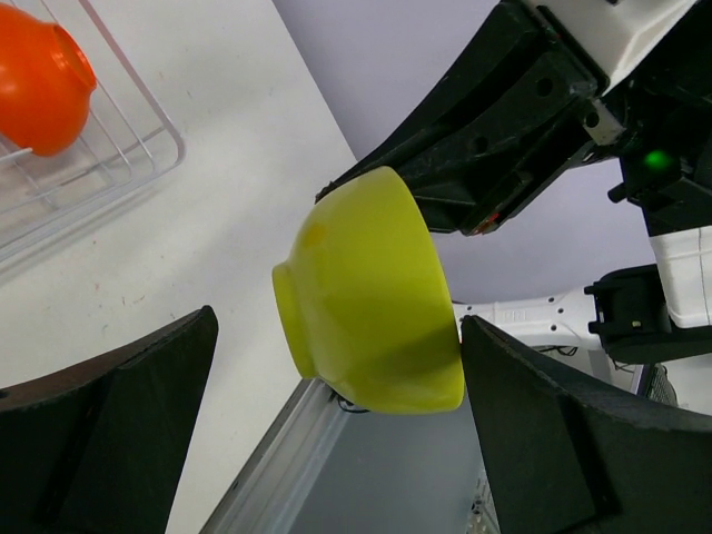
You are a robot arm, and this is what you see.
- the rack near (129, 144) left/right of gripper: Left.
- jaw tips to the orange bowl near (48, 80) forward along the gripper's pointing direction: 20.5 cm.
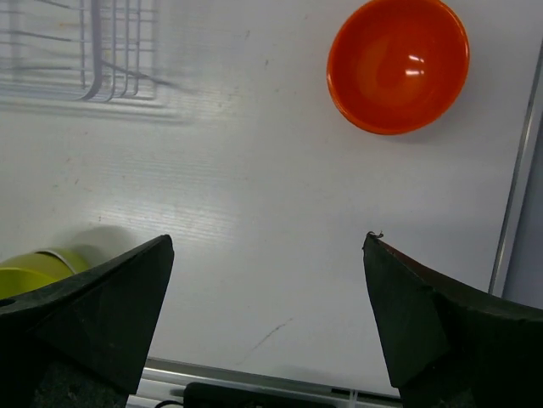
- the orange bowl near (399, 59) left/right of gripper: Right.
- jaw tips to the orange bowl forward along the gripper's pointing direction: 21.6 cm.
